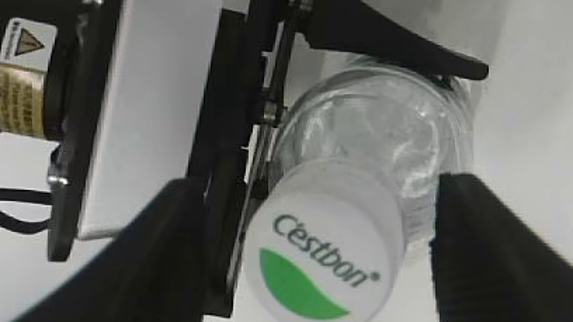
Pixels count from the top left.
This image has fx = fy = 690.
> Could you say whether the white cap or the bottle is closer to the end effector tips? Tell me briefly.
Pretty sure it's the white cap.
